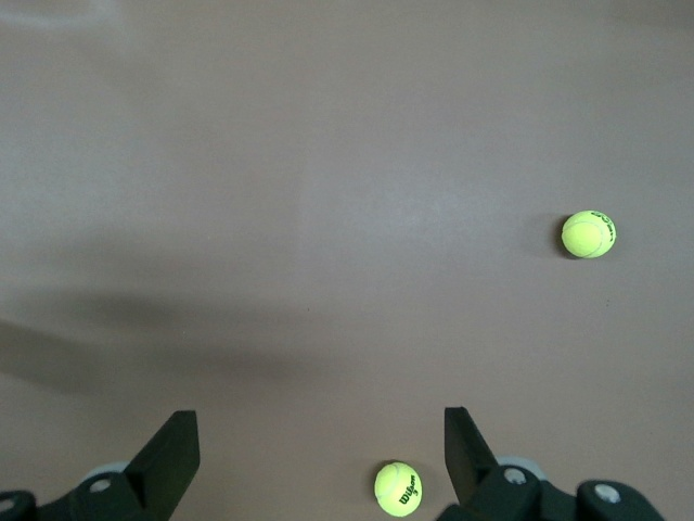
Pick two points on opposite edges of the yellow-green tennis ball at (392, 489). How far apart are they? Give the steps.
True size ≈ 6.5 cm
Edges: (374, 489), (421, 489)
Size in pixels = 421 - 374 = 47 px
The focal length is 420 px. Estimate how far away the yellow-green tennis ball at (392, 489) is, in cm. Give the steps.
Depth = focal length * true size / size in pixels = 420 * 6.5 / 47 = 58.1 cm
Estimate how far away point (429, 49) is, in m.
0.608
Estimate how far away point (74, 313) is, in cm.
62.9
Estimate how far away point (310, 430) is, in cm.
63.2
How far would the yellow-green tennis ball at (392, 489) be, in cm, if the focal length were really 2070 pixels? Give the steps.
Depth = focal length * true size / size in pixels = 2070 * 6.5 / 47 = 286.3 cm
